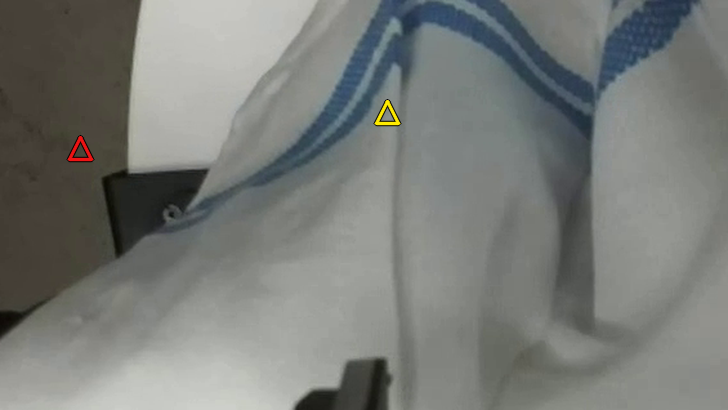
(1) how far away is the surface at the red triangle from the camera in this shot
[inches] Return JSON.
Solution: {"estimate_in": 52.8}
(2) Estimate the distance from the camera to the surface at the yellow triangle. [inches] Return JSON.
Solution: {"estimate_in": 8.1}
